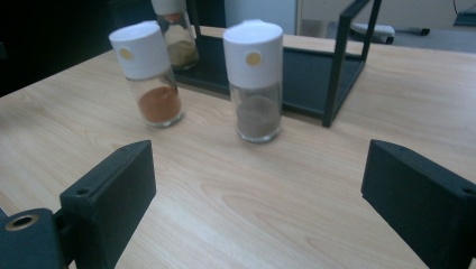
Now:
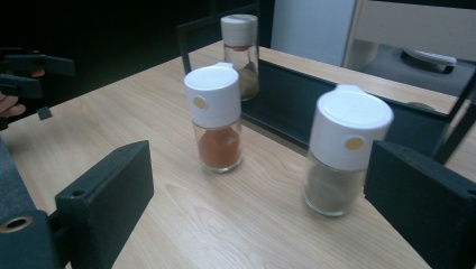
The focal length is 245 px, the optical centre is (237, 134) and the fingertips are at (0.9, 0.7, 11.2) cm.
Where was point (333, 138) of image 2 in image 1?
[237, 58]
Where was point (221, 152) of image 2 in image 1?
[158, 105]
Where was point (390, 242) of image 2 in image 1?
[310, 153]
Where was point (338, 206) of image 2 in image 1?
[263, 130]
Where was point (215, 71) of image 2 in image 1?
[140, 28]
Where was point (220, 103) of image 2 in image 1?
[145, 52]
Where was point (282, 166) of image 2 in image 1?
[220, 114]
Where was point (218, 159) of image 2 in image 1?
[157, 112]
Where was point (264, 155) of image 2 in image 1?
[204, 108]
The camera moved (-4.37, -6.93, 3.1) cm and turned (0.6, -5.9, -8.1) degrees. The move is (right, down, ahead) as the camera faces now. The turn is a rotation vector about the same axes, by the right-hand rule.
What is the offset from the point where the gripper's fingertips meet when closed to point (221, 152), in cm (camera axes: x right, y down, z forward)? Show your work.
In image 1: (158, 105)
Lens distortion: small
Corrected for the turn = (158, 105) rotated by (-0.6, 5.9, 8.1) degrees = (190, 100)
Parallax in y = 100 - 152 = -52 px
Pixels from centre = 100 - 134 = -34 px
Depth = (focal length × move down - pixels from centre × move ahead) / parallax = (245 × (-6.93) - (-34) × 3.1) / (-52) = (-1697.85 - (-105.4)) / (-52) = -1592.45 / (-52) = 30.6 cm
Right of the camera = (x - centre x) × depth / focal length = (221 - 237) × 30.6 / 245 = -2.0 cm
Down from the camera = (y - centre y) × depth / focal length = (152 - 134) × 30.6 / 245 = 2.2 cm
From the fingertips = (right, down, depth) - fingertips = (-2.0, 2.2, 30.6) - (0.9, 0.7, 11.2) = (-2.9, 1.5, 19.4) cm
Between the fingers? no
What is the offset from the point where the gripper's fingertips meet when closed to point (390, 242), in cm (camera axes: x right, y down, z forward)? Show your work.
In image 1: (310, 153)
Lens distortion: small
Corrected for the turn = (310, 153) rotated by (-0.6, 5.9, 8.1) degrees = (335, 169)
Parallax in y = 169 - 242 = -73 px
Pixels from centre = 169 - 134 = 35 px
Depth = (focal length × move down - pixels from centre × move ahead) / parallax = (245 × (-6.93) - 35 × 3.1) / (-73) = (-1697.85 - 108.5) / (-73) = -1806.35 / (-73) = 24.7 cm
Right of the camera ≈ 15.5 cm
Down from the camera ≈ 11.1 cm
From the fingertips = (right, down, depth) - fingertips = (15.5, 11.1, 24.7) - (0.9, 0.7, 11.2) = (14.6, 10.4, 13.5) cm
Between the fingers? no
